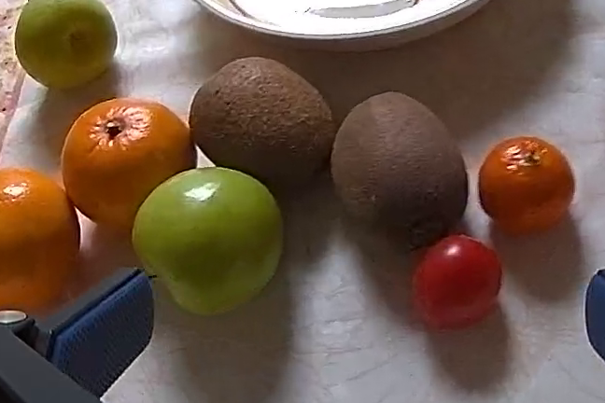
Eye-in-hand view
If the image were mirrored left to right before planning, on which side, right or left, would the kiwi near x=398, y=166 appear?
left

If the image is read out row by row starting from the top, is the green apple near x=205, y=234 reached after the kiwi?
yes

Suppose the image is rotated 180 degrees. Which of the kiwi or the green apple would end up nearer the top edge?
the green apple

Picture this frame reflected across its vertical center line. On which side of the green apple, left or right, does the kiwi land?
left

